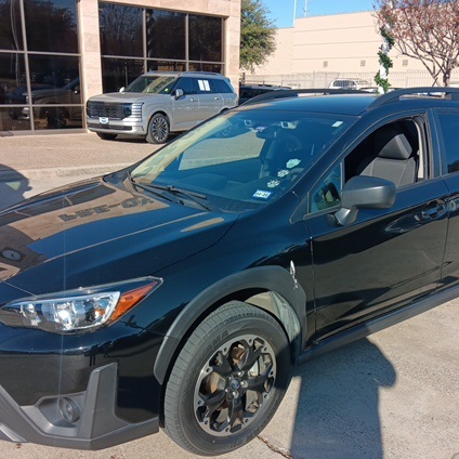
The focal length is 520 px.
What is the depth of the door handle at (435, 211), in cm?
292.5
